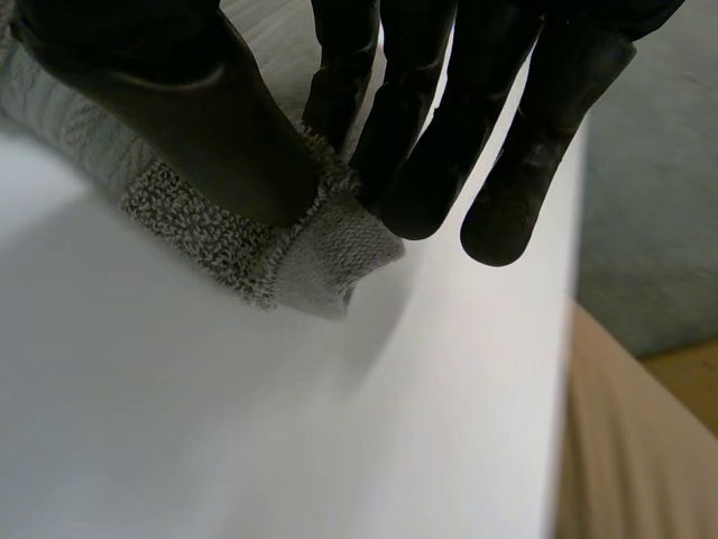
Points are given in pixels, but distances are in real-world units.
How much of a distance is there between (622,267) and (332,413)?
83.1 centimetres

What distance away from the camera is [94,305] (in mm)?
131

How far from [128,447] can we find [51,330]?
1.59 inches

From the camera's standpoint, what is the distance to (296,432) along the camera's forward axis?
0.16m

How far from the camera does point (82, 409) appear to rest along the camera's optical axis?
124mm

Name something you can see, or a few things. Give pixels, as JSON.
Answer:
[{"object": "towel", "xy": [304, 253]}]

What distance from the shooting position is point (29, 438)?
0.12 metres

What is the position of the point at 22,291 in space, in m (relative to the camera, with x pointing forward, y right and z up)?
(0.123, -0.093, -0.007)

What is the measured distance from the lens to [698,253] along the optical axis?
738 millimetres

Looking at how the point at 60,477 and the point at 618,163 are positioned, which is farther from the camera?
the point at 618,163

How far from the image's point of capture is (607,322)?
3.023 feet

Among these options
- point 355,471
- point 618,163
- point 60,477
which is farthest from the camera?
point 618,163

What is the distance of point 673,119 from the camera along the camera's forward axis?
2.062 ft

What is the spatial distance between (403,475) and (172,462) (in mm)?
92

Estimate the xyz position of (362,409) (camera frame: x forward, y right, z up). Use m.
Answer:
(0.175, 0.003, -0.057)

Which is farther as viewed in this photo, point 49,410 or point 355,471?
point 355,471

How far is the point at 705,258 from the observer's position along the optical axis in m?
0.74
